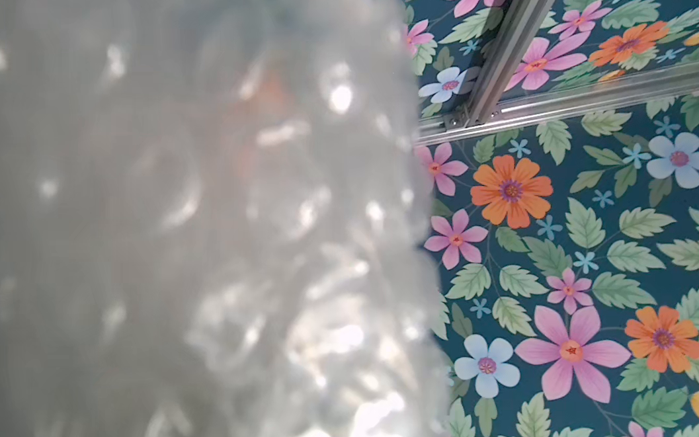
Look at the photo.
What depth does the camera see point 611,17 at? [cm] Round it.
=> 66 cm
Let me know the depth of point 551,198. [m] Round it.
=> 0.81 m
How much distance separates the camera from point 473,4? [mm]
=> 584 mm
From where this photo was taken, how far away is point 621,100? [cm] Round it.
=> 84 cm
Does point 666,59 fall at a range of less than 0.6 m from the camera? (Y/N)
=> N
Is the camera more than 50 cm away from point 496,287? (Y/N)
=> Y
